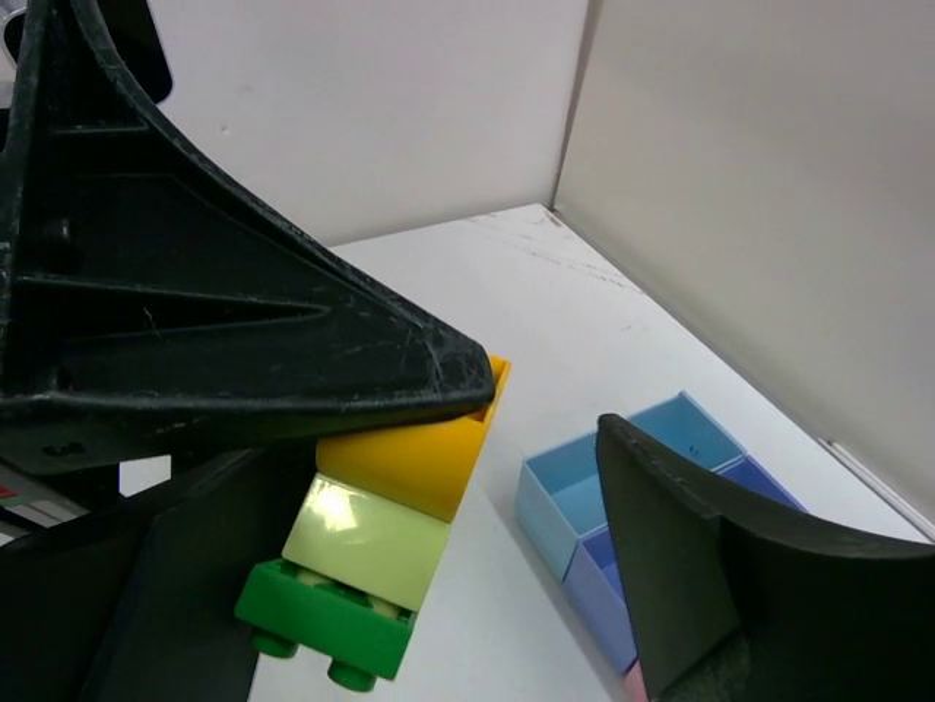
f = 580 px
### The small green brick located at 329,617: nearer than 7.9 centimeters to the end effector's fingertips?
yes

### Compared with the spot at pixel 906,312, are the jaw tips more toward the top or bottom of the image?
bottom

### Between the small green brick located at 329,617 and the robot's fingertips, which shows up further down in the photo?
the small green brick located at 329,617

